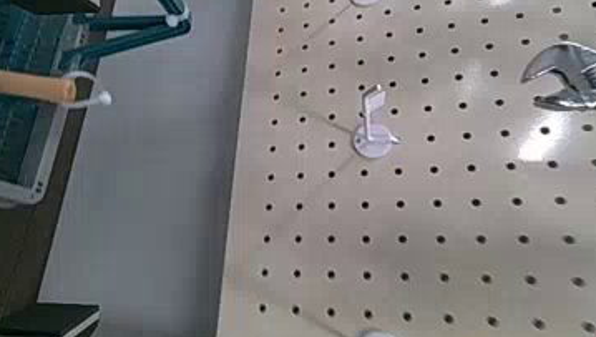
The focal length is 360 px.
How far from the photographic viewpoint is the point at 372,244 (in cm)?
29.8

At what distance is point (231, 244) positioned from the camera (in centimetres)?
32.8

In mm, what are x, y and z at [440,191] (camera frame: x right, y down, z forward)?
(116, 19, 298)

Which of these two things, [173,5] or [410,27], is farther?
[410,27]

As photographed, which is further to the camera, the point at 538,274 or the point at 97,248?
the point at 97,248

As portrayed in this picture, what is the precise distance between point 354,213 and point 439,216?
0.067 metres

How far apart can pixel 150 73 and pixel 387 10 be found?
1.033ft

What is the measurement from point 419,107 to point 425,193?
3.17 inches

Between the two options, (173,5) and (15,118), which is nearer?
(173,5)

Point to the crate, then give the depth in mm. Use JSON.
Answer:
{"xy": [5, 166], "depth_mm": 270}

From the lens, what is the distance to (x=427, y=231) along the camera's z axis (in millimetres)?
291

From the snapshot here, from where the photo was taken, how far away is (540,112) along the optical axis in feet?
0.982

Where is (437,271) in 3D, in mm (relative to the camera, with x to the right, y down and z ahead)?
(106, 79, 280)

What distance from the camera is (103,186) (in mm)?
437

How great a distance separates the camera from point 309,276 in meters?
0.302

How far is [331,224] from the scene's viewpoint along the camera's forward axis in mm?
311

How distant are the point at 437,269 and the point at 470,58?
0.191m

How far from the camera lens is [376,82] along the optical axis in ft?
1.132
